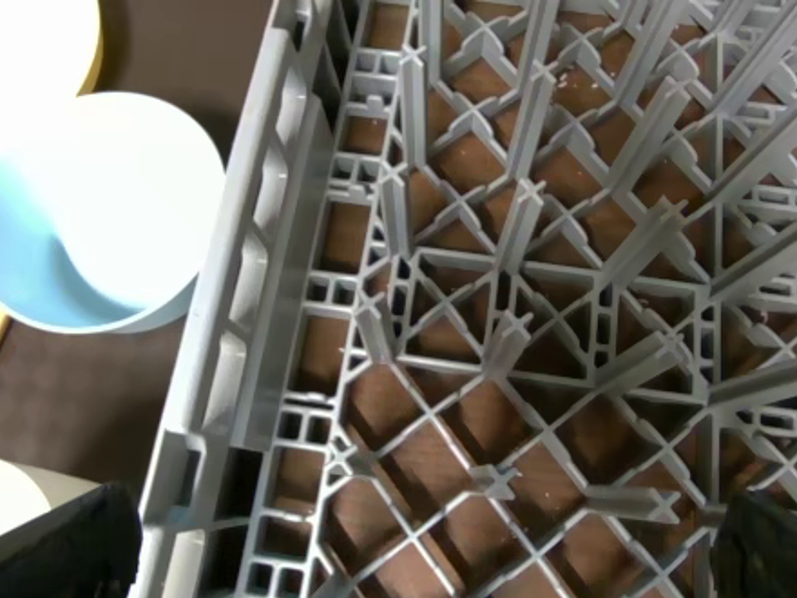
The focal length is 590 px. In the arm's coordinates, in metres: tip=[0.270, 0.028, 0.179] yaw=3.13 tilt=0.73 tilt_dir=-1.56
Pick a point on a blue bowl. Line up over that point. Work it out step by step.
Blue bowl: pixel (93, 207)
Going straight down, the gripper lands at: (431, 520)
Offset right in the picture ~ -0.177 m
Offset up in the picture ~ 0.152 m
Picture right, in the arm's axes = (cos(yaw), sin(yaw)) = (cos(3.13), sin(3.13)) = (-1.000, 0.012)
Picture up, in the arm's axes = (-sin(yaw), cos(yaw)) = (-0.012, -1.000)
Move = offset right * picture right + offset up * picture up = -0.177 * (-1.000, 0.012) + 0.152 * (-0.012, -1.000) = (0.175, -0.154) m
Target = tip + move = (0.270, 0.028) + (0.175, -0.154) = (0.445, -0.126) m
Length of the move = sqrt(0.175**2 + (-0.154)**2) = 0.233 m
Lined up before moving (within 0.02 m)? 0.233 >= 0.02, so no
